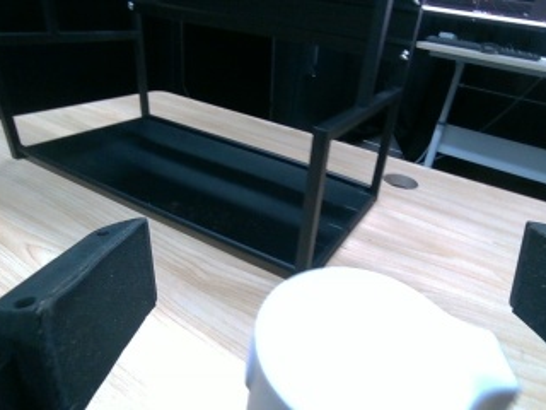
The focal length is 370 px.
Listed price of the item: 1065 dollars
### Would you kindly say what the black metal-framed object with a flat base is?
It looks like a rack or shelf.

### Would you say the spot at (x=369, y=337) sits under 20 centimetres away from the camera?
Yes.

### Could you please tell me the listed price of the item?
The listed price of the item is 1065 dollars.

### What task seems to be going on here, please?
Possibly gripping or moving a white object.

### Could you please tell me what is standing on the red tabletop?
The tabletop is actually light wood-toned.

